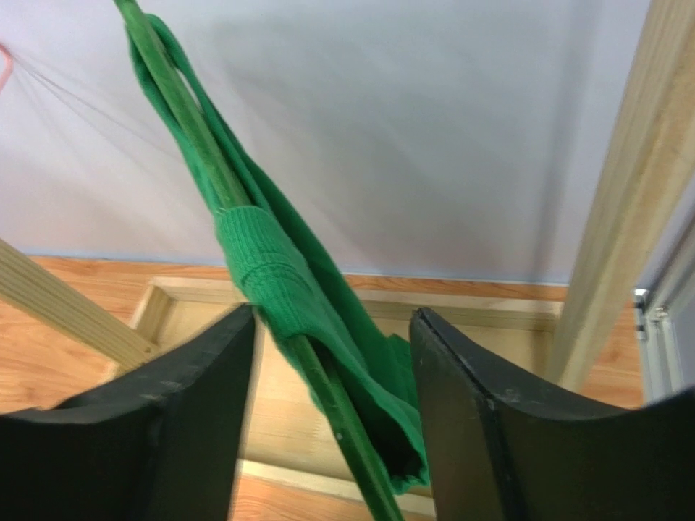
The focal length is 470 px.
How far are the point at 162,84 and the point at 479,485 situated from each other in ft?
0.51

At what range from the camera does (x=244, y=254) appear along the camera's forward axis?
0.477ft

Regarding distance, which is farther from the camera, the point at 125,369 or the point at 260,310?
the point at 125,369

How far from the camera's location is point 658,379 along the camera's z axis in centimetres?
51.2

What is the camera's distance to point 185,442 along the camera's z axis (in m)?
0.08

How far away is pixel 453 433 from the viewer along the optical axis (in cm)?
9.2

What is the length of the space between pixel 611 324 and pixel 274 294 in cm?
20.9

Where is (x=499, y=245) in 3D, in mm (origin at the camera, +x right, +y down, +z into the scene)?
(182, -18, 563)

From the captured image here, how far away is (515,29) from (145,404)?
369 mm

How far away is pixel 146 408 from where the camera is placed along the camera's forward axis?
2.60 inches

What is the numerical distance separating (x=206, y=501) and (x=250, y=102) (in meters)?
0.42

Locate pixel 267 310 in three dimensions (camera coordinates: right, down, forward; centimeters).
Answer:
(-2.4, 1.5, 14.0)

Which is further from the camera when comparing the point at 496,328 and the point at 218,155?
the point at 496,328

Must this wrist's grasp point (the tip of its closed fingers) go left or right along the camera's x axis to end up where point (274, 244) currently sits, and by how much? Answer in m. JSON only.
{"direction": "left", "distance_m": 0.018}

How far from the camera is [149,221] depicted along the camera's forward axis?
682 millimetres

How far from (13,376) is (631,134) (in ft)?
2.83

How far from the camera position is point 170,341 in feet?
2.22

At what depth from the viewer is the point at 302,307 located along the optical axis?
0.14 m

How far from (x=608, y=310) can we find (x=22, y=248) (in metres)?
0.98

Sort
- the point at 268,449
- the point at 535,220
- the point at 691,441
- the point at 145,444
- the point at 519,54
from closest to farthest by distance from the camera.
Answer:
the point at 691,441
the point at 145,444
the point at 519,54
the point at 535,220
the point at 268,449

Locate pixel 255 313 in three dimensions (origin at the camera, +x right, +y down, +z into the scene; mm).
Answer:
(-28, 16, 141)

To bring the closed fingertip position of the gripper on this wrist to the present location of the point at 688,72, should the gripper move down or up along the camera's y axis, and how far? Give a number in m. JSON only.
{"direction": "up", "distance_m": 0.070}

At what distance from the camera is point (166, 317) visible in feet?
2.29

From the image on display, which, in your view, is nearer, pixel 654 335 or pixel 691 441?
pixel 691 441

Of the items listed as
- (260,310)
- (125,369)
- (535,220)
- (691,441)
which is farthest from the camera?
(125,369)

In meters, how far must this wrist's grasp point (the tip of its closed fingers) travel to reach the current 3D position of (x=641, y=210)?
0.13

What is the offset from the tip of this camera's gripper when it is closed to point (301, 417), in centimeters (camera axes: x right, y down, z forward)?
(-5.2, 17.6, 42.2)
